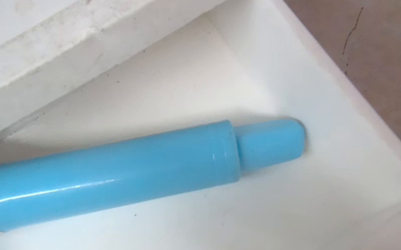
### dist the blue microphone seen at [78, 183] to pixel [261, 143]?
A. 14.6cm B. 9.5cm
B

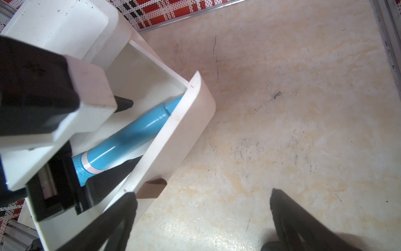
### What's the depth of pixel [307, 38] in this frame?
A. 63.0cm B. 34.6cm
B

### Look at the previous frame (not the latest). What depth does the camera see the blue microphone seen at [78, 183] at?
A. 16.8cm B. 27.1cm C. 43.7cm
A

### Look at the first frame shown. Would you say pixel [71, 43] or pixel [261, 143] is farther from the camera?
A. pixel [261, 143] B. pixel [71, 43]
A

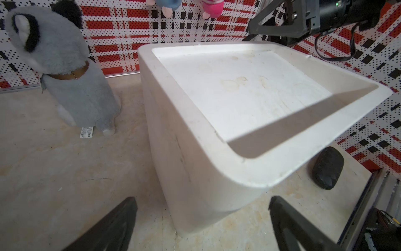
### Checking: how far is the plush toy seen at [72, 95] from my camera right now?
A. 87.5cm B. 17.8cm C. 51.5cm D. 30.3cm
D

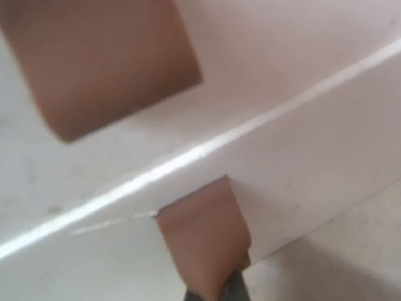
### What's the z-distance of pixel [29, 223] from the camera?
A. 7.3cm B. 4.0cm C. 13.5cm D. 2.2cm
A

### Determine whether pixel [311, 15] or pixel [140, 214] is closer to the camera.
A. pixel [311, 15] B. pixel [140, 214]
A

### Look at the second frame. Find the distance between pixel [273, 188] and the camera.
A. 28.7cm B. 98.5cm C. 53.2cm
A

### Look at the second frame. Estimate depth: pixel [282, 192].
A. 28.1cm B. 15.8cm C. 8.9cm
C

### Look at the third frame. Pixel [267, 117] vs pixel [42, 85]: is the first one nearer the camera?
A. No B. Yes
B

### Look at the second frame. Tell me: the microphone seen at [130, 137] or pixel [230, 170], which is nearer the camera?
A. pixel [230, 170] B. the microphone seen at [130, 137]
B

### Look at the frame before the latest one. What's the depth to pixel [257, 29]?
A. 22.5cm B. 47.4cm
A

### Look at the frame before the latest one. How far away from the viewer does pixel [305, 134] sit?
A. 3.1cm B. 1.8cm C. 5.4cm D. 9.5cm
D

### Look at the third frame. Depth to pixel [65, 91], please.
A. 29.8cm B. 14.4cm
A

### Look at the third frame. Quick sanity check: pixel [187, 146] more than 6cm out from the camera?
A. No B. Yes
B

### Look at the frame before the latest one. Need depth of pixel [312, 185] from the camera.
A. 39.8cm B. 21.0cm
A

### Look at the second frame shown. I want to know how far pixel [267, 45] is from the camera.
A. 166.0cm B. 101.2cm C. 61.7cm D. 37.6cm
D

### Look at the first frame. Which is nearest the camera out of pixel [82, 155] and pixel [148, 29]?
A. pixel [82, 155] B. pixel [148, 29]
B

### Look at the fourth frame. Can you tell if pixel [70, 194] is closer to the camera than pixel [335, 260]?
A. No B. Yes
B

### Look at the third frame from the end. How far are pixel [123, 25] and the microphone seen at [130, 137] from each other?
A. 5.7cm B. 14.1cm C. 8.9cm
B

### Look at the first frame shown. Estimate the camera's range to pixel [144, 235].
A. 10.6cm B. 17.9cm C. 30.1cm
B

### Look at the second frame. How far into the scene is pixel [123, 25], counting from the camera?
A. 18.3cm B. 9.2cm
A

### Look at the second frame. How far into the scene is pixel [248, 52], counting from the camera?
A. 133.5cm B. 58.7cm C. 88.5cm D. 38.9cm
D

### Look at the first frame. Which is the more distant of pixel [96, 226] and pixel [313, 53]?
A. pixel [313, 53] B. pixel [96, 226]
B

